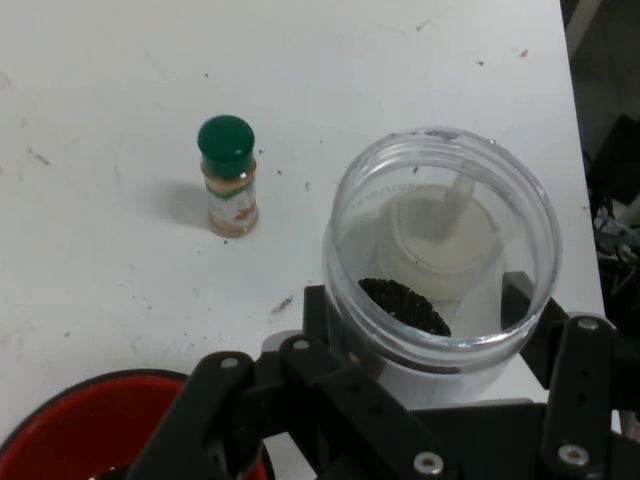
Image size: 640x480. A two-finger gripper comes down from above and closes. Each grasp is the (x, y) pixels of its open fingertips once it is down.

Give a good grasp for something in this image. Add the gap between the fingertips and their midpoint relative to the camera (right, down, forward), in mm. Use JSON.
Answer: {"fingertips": [[185, 167], [271, 162]], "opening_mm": 58, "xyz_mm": [-62, -51, 411]}

